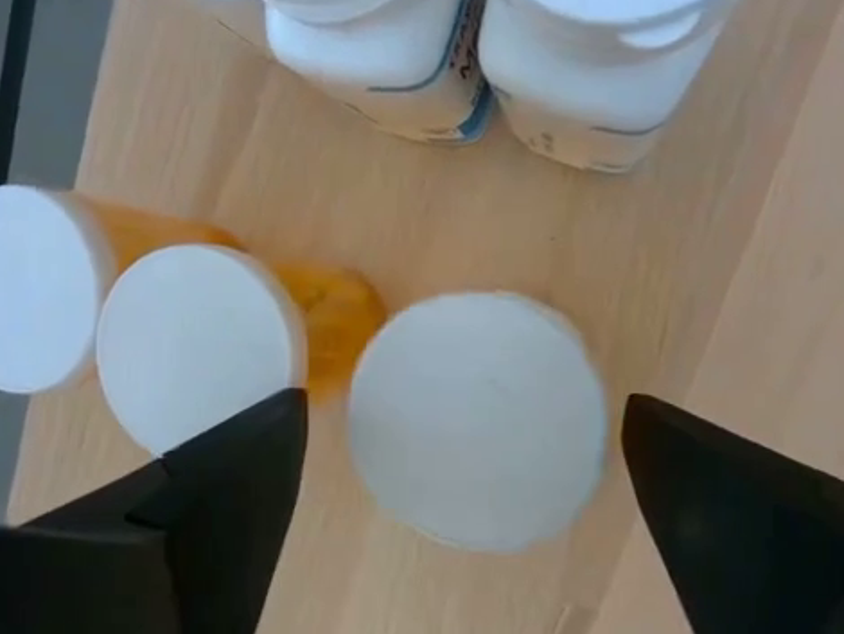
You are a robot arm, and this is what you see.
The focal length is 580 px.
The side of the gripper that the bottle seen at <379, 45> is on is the left.
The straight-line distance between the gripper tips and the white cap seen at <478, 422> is 0.012m.
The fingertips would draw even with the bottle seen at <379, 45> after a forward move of 0.015m.
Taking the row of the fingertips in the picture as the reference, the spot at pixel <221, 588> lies below it.
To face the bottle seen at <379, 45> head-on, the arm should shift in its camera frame up.
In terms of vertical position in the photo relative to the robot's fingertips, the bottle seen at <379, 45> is further up.
